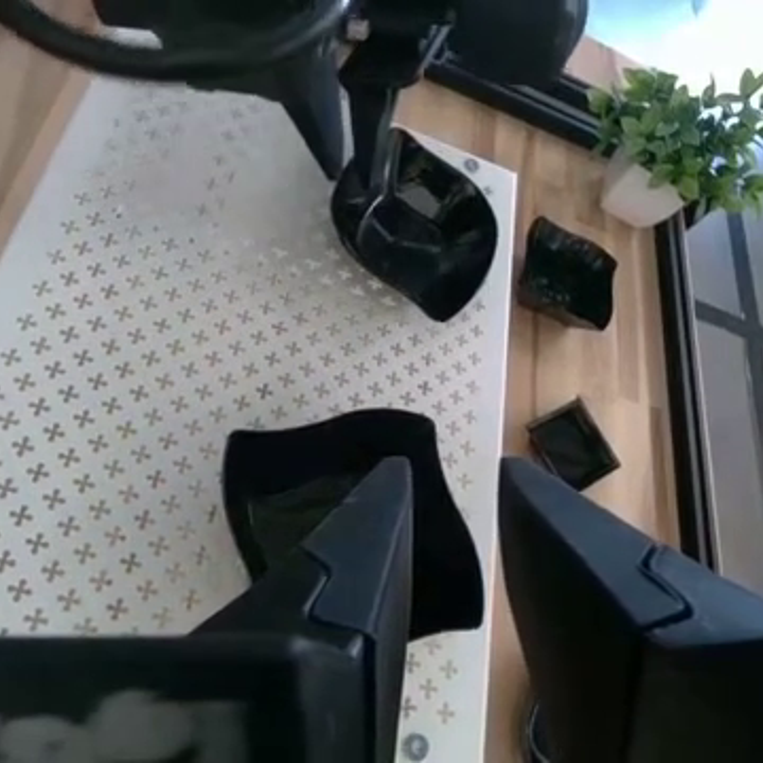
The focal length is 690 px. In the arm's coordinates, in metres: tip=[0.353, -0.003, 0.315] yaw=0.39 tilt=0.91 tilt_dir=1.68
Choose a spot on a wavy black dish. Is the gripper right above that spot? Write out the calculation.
Wavy black dish: at (414, 229)
Where the gripper would land: (271, 638)
Offset right in the image ≈ 0.047 m
Offset up in the image ≈ 0.184 m
Image right, in the arm's axes = (cos(yaw), sin(yaw)) = (cos(0.39), sin(0.39)) = (0.925, 0.380)
Image up, in the arm's axes = (-sin(yaw), cos(yaw)) = (-0.380, 0.925)
Move = offset right * image right + offset up * image up = 0.047 * (0.925, 0.380) + 0.184 * (-0.380, 0.925) = (-0.026, 0.188) m
New position = tip + move = (0.353, -0.003) + (-0.026, 0.188) = (0.327, 0.185) m
Distance to move = sqrt((-0.026)^2 + 0.188^2) = 0.190 m
Lined up (within 0.02 m)? 0.190 >= 0.02, so no
